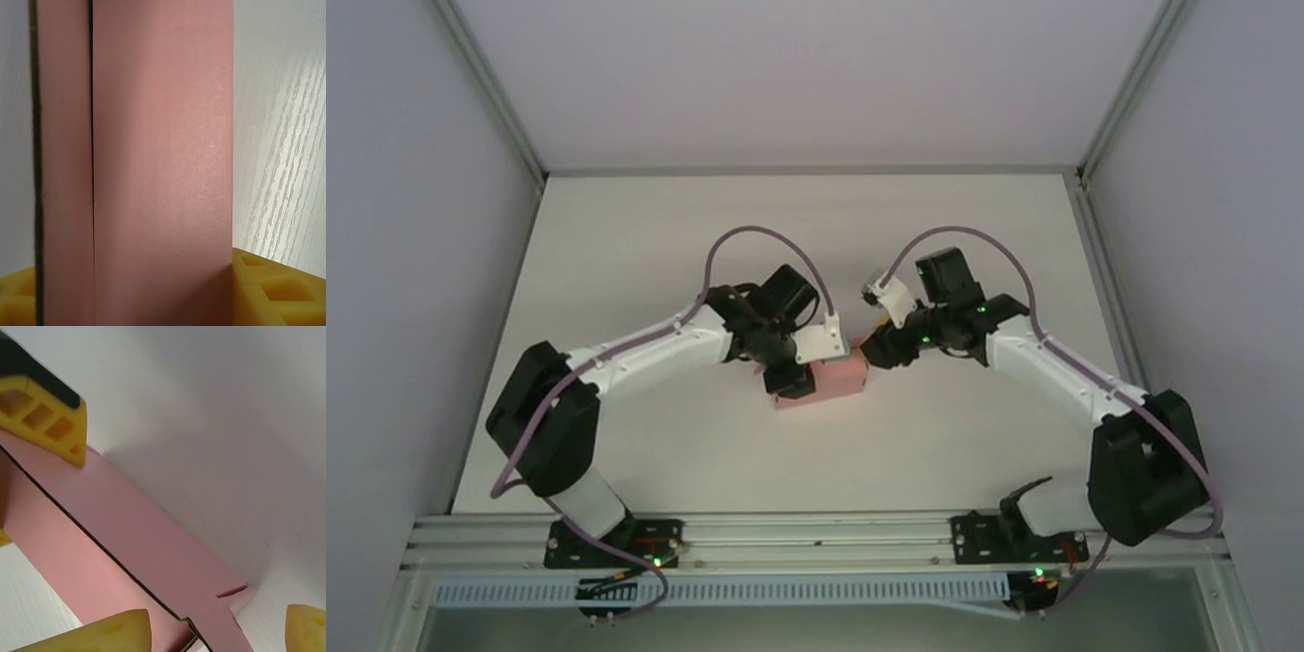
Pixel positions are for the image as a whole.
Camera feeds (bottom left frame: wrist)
range offset the surface at (111, 347) behind the surface at (257, 451):
70 mm
camera-to-surface at (254, 638) distance:
195 mm
camera range to the surface at (237, 489):
224 mm
distance between the surface at (237, 489) and the surface at (254, 638):
94 mm
the surface at (251, 635) z distance from camera:
196 mm
the surface at (251, 467) range from camera:
224 mm
sensor-to-surface at (243, 551) distance:
211 mm
